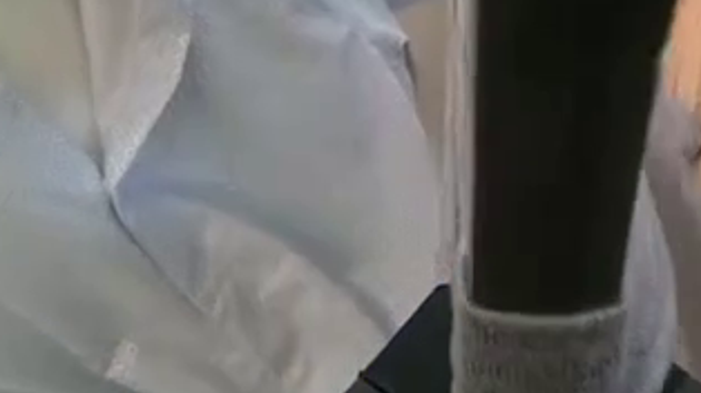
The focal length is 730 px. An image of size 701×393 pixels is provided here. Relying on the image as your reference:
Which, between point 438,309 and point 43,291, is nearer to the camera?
point 438,309

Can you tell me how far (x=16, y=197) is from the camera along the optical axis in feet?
1.36

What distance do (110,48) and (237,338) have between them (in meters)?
0.20

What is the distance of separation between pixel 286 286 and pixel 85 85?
183mm

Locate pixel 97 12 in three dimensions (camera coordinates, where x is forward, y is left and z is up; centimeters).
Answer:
(44.0, 14.6, 10.7)

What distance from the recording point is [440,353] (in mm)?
80

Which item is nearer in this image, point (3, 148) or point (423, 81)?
point (3, 148)

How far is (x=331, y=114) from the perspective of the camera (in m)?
0.54

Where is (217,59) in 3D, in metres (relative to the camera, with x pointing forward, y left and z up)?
(0.493, 0.086, 0.091)

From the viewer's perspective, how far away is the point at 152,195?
461mm

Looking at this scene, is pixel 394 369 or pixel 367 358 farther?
pixel 367 358

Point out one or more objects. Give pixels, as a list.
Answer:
- dark hanger bar (577, 126)

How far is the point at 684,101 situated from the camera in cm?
61.6

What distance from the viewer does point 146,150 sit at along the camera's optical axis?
0.46 metres

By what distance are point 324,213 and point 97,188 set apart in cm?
16.8

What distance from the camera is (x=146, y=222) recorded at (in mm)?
457

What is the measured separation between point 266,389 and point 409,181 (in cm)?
18.3

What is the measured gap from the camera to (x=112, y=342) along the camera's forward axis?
46.6 cm
